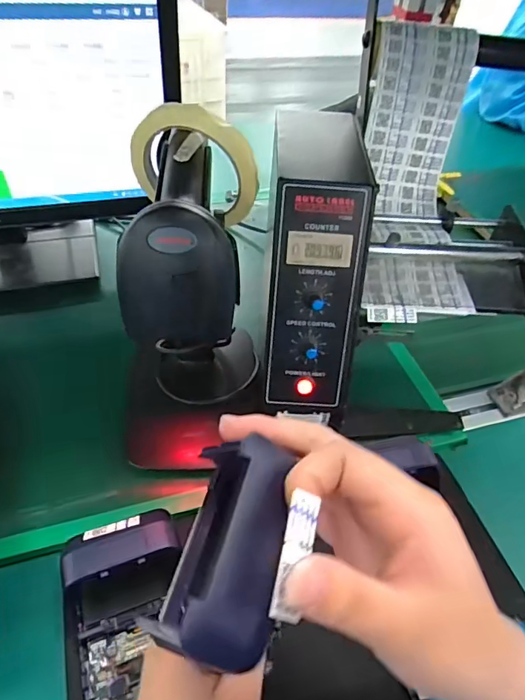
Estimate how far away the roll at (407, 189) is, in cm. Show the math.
Endpoints: (421, 24), (415, 323)
Physical size ≈ 25.5 cm
Apparent size = √((421 − 415)² + (323 − 24)²) = 299 px
Focal length ≈ 470 px
Depth = focal length × physical size / apparent size = 470 × 25.5 / 299 = 40.1 cm
